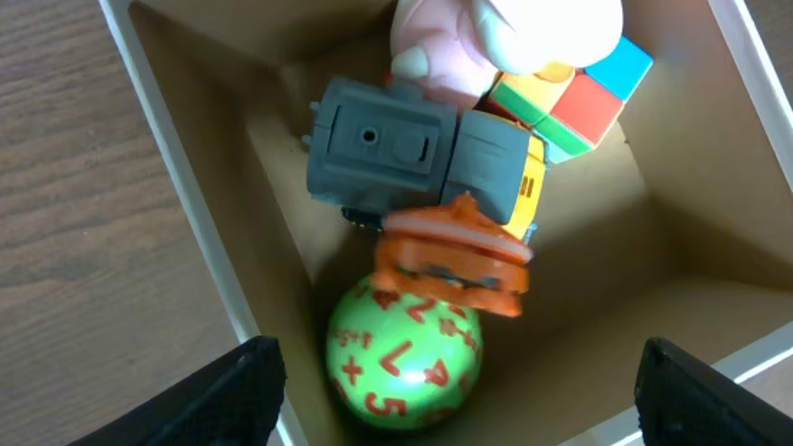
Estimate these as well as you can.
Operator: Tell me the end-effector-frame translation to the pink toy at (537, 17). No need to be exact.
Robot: Right by 1 inch, up by 2 inches, forward by 4 inches.
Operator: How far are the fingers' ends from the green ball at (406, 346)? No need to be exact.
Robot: Around 3 inches.
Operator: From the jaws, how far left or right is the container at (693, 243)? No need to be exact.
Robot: Right by 5 inches.
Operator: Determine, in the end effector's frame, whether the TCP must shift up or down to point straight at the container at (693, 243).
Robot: To aim directly at the container at (693, 243), the end effector must shift, in its own frame, down.
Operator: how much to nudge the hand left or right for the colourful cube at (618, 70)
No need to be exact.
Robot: Right by 3 inches.
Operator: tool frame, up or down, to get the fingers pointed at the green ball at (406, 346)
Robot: In the end effector's frame, the vertical direction toward the green ball at (406, 346) is down.
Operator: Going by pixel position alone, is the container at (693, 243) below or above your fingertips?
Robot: The container at (693, 243) appears above the fingertips in the photo.
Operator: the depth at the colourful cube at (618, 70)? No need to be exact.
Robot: Around 8 inches.
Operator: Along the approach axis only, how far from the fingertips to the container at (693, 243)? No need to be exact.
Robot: Around 5 inches.
